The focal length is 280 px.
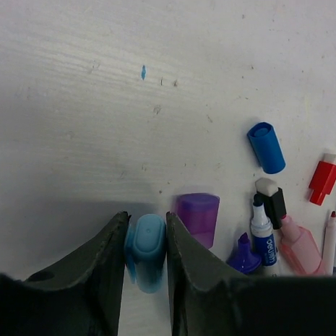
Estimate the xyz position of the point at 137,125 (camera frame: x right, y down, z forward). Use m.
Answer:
(-0.015, -0.021, 0.141)

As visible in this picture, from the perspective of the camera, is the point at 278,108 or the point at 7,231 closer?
the point at 7,231

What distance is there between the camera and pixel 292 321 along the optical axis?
0.100 feet

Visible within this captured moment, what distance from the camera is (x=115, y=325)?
0.103 meters

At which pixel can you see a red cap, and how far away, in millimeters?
(324,181), 216 millimeters

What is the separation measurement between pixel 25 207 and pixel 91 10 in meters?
0.090

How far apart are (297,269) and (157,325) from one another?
12.9 centimetres

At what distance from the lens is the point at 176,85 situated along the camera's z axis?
0.478ft

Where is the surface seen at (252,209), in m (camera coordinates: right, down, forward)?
(0.060, 0.030, 0.199)

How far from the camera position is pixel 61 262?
8.3cm

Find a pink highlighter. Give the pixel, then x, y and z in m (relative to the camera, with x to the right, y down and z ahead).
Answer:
(299, 244), at (0.103, 0.060, 0.218)

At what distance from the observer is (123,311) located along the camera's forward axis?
0.552 ft

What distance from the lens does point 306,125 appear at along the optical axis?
0.664ft

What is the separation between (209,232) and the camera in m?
0.167

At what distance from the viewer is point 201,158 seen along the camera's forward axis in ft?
0.543

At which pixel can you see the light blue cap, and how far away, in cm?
(145,244), 11.7 cm

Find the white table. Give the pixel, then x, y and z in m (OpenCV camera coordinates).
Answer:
(74,103), at (-0.041, -0.029, 0.125)

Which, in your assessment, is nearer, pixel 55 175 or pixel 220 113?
pixel 55 175

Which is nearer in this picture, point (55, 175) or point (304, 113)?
point (55, 175)

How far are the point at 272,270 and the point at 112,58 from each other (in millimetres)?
181

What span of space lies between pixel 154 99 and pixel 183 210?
0.063 meters
